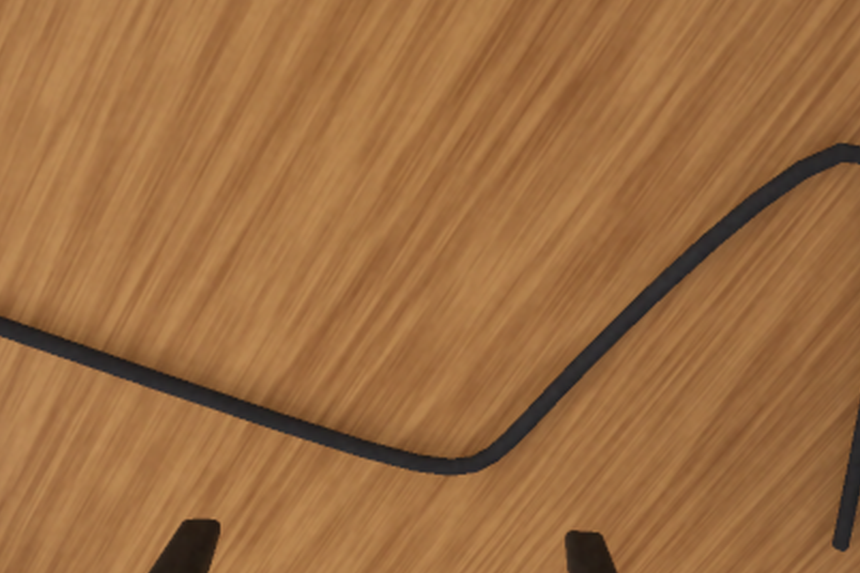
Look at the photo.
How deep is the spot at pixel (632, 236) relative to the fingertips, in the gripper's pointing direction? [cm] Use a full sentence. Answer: The spot at pixel (632, 236) lies ahead of the gripper tips, along the gripper axis, by 10.7 cm.
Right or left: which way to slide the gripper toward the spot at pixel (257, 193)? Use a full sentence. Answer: To center on the spot at pixel (257, 193), the arm must translate left.
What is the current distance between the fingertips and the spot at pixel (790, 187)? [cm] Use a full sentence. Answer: The straight-line distance between the gripper tips and the spot at pixel (790, 187) is 14.0 cm.
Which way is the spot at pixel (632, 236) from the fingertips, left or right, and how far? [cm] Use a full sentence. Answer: With respect to the gripper tips, the lateral displacement of the spot at pixel (632, 236) is 5.3 cm right.
